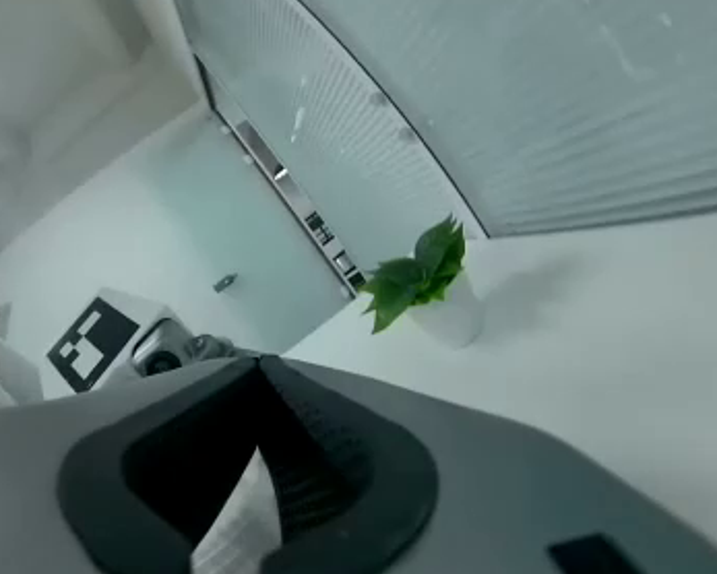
| the point at (5, 13) camera depth | 62 cm |
| distance camera to the point at (488, 3) | 29 cm |
| closest between the point at (98, 331) and the point at (426, 368) | the point at (98, 331) |
| the point at (499, 267)-the point at (263, 337) closer to camera | the point at (499, 267) |
